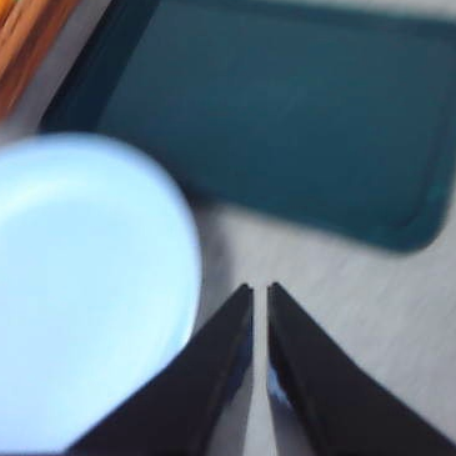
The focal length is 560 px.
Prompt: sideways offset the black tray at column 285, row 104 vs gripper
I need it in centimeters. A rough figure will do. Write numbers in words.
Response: right two centimetres

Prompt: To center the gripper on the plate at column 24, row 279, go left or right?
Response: left

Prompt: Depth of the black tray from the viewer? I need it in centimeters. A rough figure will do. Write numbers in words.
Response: thirty-six centimetres

